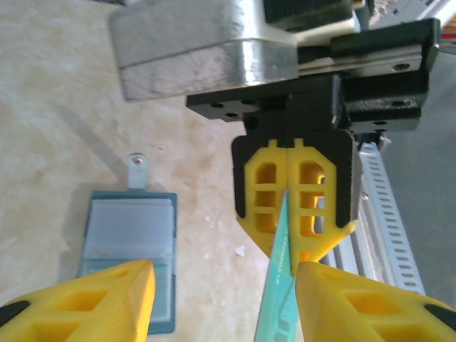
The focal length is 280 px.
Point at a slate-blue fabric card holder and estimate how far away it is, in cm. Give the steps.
Location: (129, 236)
Opposite edges: (83, 242), (175, 244)
Apparent span = √((175 - 83)² + (244 - 242)²) = 92 px
True span ≈ 10.3 cm
Depth = focal length · true span / apparent span = 280 · 10.3 / 92 = 31.3 cm
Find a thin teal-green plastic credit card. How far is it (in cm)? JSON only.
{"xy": [279, 292], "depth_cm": 11.4}
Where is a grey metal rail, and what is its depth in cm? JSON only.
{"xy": [377, 206], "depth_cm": 41.3}
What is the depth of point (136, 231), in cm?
32.4
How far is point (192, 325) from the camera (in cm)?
29.4
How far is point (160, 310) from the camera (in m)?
0.288
